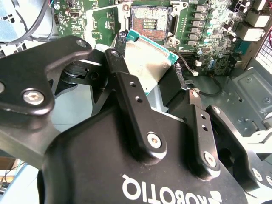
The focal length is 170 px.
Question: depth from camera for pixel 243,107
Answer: I'd estimate 0.236 m.

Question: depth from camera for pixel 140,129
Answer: I'd estimate 0.061 m.

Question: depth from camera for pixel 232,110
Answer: I'd estimate 0.252 m.

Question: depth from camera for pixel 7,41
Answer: I'd estimate 0.186 m.

